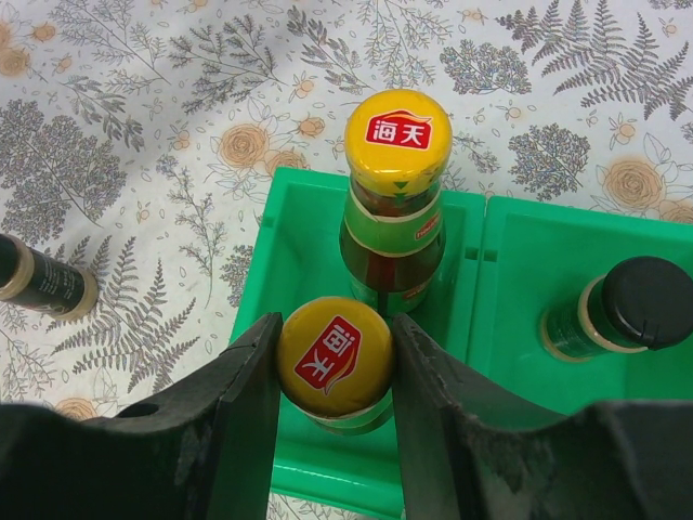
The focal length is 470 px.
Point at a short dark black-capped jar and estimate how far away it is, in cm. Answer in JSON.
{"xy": [632, 314], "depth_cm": 20.0}
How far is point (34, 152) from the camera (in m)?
0.386
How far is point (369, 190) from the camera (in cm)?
15.0
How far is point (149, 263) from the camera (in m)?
0.346
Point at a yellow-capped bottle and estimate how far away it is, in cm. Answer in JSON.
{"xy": [400, 130], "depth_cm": 14.0}
